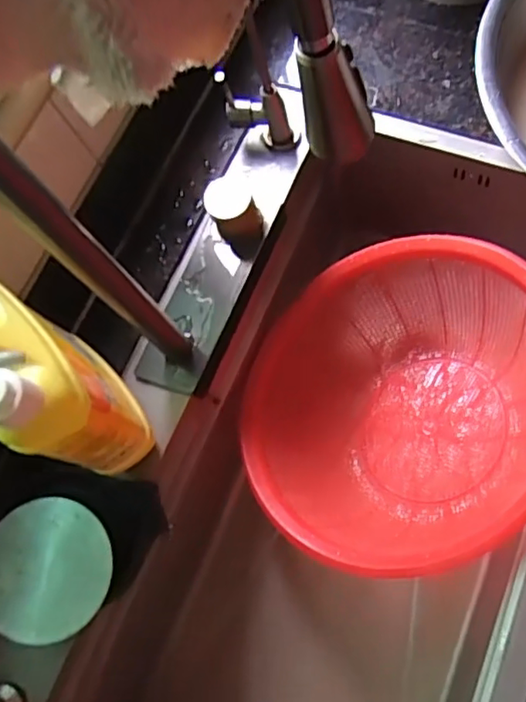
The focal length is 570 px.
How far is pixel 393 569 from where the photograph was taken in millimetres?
489

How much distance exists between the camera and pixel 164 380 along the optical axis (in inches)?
23.02

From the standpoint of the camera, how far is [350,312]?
0.706m

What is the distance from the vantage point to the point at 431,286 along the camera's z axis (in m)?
0.681

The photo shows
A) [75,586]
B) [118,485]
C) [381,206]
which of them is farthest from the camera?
[381,206]

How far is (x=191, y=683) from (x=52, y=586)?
0.230 meters

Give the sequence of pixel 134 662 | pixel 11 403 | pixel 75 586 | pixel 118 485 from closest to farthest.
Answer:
1. pixel 11 403
2. pixel 75 586
3. pixel 118 485
4. pixel 134 662

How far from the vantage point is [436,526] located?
58.4cm

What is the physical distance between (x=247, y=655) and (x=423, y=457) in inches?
11.76

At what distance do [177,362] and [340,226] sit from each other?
1.004ft

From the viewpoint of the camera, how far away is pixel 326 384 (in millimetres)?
716

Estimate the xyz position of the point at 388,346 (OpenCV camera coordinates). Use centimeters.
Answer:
(16.8, -0.3, 73.2)

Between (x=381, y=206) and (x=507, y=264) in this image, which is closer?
(x=507, y=264)

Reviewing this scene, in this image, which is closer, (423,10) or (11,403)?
(11,403)

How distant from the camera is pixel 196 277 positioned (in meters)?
0.617

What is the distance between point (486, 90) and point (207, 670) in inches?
25.51

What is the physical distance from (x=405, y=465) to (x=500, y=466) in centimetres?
11.3

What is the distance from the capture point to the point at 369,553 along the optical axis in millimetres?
528

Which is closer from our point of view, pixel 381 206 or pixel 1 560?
pixel 1 560

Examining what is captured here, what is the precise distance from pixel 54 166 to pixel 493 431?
537mm

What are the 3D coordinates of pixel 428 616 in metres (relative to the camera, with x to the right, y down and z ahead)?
(0.197, 0.317, 0.635)

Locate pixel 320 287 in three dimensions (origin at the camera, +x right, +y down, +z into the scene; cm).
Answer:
(7.4, -7.2, 68.8)

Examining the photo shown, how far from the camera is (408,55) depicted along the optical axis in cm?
64.4
